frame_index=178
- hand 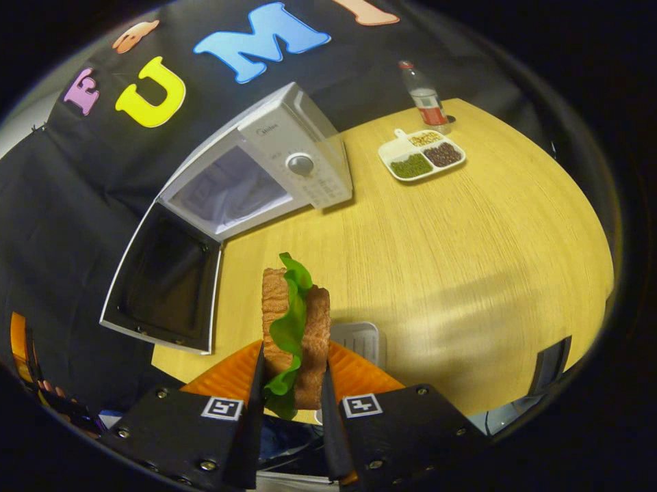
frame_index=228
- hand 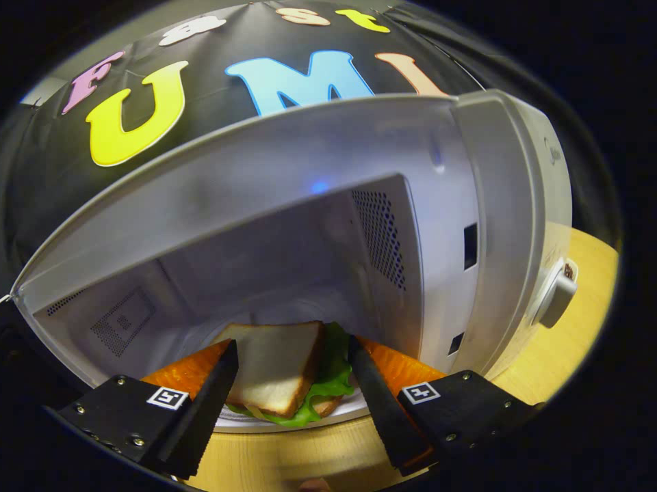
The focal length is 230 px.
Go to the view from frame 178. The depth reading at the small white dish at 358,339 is 25 centimeters.
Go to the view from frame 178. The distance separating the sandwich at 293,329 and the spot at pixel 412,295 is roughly 20 centimeters.
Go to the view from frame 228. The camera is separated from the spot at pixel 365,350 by 12 centimeters.
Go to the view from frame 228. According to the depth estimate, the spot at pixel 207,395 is 6 centimeters from the camera.
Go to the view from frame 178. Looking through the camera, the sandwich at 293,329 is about 11 centimeters away.
